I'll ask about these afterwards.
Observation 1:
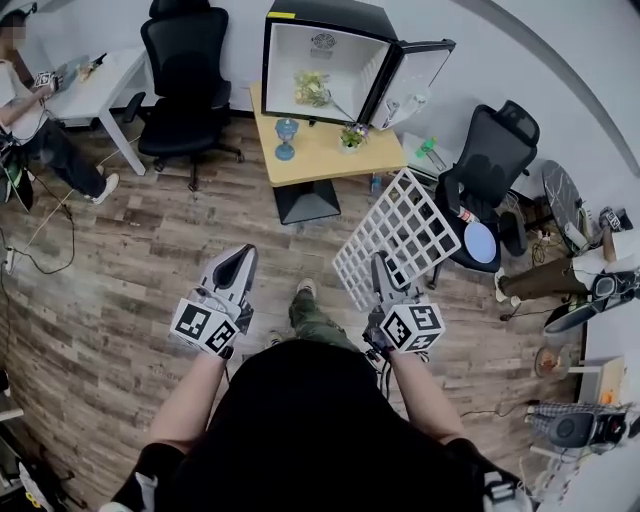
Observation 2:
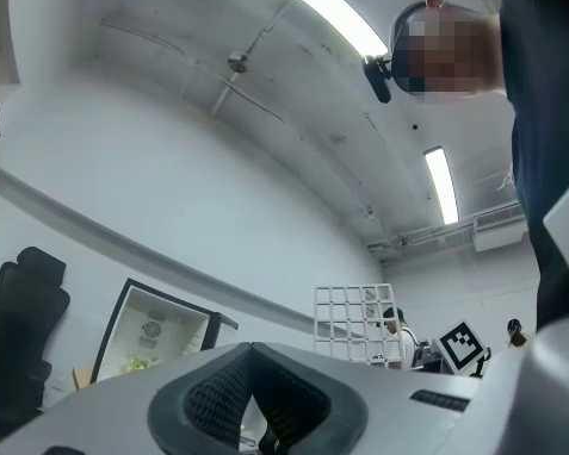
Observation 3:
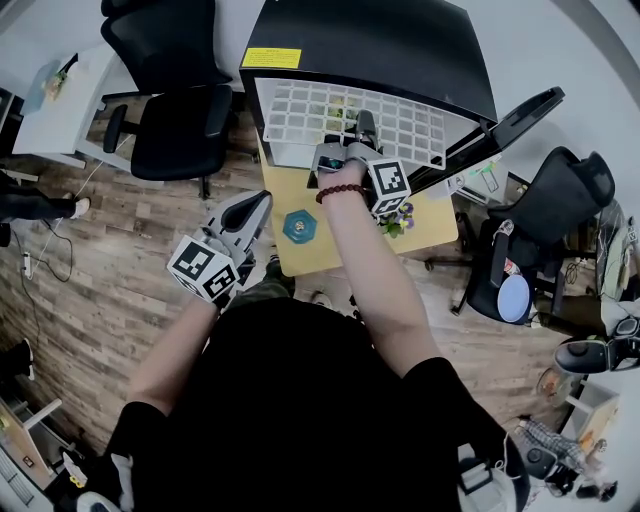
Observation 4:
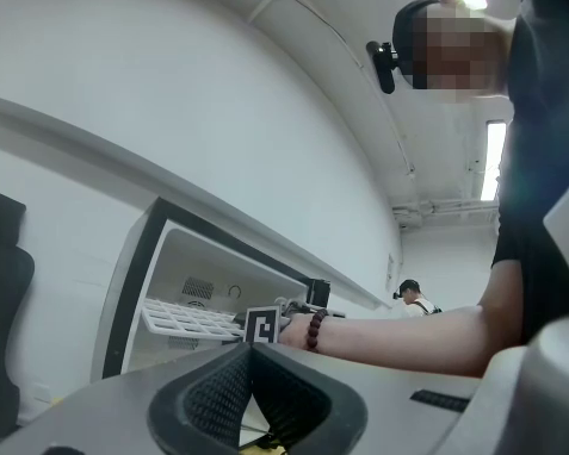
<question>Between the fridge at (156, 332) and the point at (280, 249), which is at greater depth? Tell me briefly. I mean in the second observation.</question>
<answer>Looks like the point at (280, 249).</answer>
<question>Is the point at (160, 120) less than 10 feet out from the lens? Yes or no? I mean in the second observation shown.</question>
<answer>Yes</answer>
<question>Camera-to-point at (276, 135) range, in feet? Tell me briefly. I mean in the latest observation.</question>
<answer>Its depth is about 3.4 feet.</answer>
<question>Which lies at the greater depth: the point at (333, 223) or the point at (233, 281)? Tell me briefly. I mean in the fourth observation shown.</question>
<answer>That's the point at (333, 223).</answer>
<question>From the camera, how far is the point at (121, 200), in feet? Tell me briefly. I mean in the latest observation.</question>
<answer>1.7 feet or so.</answer>
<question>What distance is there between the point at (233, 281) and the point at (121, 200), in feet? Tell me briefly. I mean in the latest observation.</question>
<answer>1.8 feet</answer>
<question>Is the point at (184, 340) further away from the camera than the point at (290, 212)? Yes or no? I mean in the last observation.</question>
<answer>No</answer>
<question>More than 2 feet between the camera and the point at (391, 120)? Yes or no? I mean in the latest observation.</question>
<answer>Yes</answer>
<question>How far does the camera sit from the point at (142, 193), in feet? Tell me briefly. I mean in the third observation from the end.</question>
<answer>3.3 feet or so.</answer>
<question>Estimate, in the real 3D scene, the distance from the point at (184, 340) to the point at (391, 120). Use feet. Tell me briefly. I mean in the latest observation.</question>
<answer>It comes to 7.4 feet.</answer>
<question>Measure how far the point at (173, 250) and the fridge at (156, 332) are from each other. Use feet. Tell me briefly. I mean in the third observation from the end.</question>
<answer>Just about 1.8 feet.</answer>
